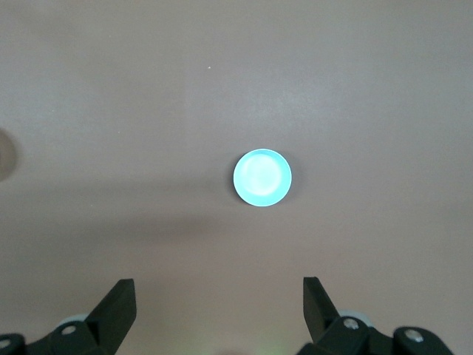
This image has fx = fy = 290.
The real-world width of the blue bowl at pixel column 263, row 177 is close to 12.4 centimeters.
